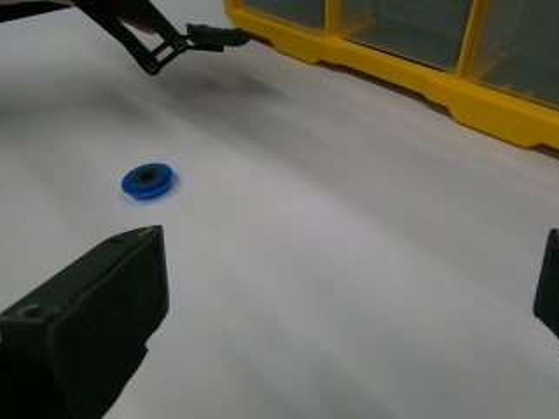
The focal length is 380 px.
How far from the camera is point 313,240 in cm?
19.2

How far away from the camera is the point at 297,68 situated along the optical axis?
0.330 m

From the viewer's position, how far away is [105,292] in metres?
0.070

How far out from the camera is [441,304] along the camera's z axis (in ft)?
0.522

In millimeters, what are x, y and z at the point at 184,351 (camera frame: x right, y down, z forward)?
(-38, 58, 157)

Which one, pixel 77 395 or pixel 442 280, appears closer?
pixel 77 395

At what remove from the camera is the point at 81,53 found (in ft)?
1.280

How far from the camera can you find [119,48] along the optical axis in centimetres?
39.0

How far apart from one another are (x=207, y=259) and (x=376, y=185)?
102 mm

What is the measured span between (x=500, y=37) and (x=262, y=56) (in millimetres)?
204

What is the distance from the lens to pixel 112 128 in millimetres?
285

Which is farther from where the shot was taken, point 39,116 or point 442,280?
point 39,116

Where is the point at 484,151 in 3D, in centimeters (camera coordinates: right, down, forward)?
(13.0, -3.7, 22.9)

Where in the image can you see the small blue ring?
(149, 180)

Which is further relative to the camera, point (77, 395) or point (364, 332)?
point (364, 332)

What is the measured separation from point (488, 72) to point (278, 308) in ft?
0.652

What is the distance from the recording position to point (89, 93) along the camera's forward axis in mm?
326
